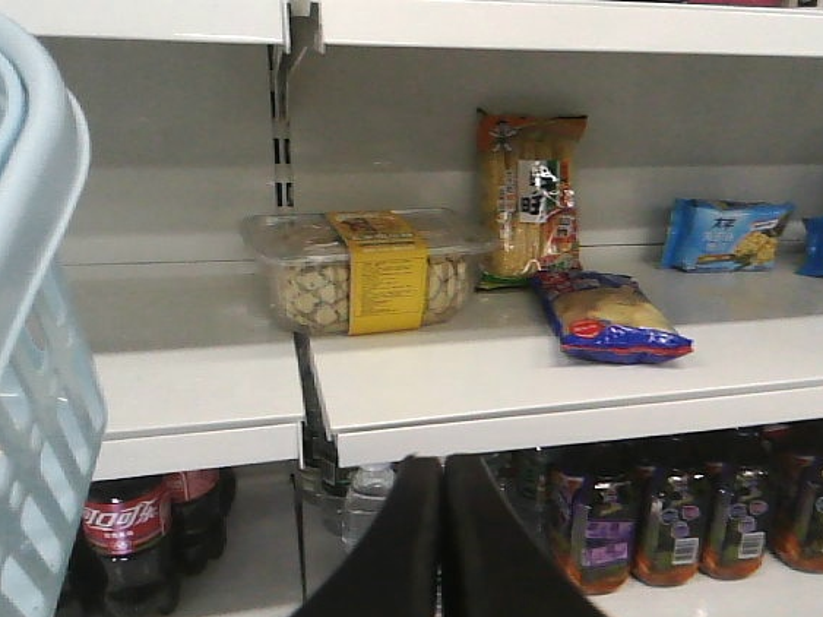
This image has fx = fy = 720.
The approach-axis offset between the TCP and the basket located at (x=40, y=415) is 0.082 meters.
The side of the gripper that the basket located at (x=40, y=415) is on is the left.
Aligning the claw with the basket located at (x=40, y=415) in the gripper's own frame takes 0.114 meters to the left and 0.026 meters down.
